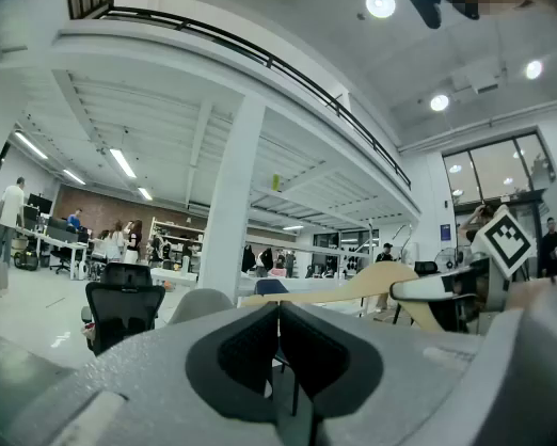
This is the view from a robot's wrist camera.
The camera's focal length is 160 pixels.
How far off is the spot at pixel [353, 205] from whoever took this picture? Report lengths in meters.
The depth is 4.220 m.
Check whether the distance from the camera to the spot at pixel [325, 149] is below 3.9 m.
Yes
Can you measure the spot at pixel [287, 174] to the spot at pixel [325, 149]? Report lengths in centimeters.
Looks like 131.6 cm.
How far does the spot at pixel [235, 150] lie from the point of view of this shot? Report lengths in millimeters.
Estimated at 1114 mm.
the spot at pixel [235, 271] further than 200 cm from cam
No
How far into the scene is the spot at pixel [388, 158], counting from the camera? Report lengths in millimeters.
The camera is 3508 mm from the spot at pixel [388, 158].
